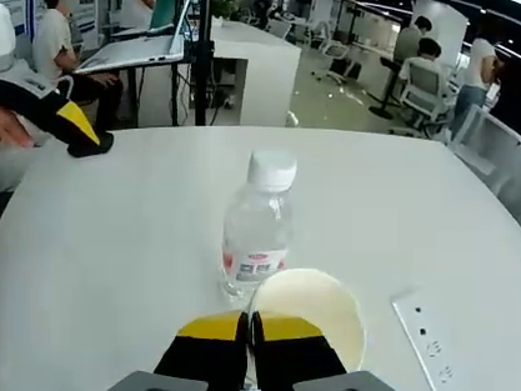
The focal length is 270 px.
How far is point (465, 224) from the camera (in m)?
0.432
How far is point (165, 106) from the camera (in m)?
1.857
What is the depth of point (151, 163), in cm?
45.9
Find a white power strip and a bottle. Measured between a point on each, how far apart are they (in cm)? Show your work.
White power strip: pixel (436, 370), depth ≈ 20.9 cm
Bottle: pixel (258, 226), depth ≈ 19.1 cm
Gap in the image plane ≈ 30.8 cm
Depth gap = 20.9 - 19.1 = 1.8 cm
Total distance = √(gap in the image plane² + depth gap²) = √(30.8² + 1.8²) = 30.9 cm
